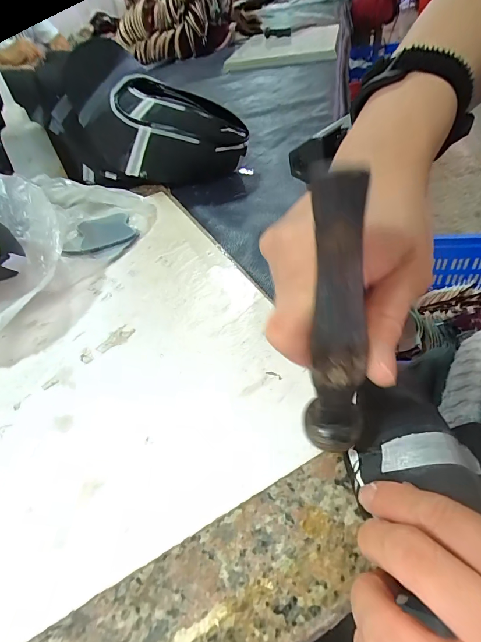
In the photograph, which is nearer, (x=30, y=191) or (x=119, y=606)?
(x=119, y=606)

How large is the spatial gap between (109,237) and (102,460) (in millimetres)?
248

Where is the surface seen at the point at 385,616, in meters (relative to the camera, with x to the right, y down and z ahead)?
(0.048, 0.097, 0.115)

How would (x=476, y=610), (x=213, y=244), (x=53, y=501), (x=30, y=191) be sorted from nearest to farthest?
(x=476, y=610) < (x=53, y=501) < (x=213, y=244) < (x=30, y=191)

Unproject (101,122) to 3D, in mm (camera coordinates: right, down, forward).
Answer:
(-182, -260, 461)

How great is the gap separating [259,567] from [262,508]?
25mm

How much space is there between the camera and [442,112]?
177 millimetres

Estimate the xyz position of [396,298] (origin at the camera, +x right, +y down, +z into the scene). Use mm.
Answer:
(65, -9, 146)

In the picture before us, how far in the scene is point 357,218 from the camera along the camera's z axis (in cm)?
11.3

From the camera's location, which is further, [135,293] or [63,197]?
[63,197]

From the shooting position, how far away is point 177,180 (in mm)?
474

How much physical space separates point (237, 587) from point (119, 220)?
0.371 metres

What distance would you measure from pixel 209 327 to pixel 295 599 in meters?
0.176

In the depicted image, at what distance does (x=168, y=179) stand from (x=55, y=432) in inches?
14.20

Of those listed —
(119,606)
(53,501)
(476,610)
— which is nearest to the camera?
(476,610)

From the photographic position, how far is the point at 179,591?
0.161 m

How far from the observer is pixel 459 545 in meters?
0.125

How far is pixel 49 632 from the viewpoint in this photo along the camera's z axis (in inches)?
6.18

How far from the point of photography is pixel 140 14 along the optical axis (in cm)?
103.1

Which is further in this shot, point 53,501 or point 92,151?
point 92,151

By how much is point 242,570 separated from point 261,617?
1.9 cm

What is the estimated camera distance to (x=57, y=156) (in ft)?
1.627

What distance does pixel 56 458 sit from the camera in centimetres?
21.3
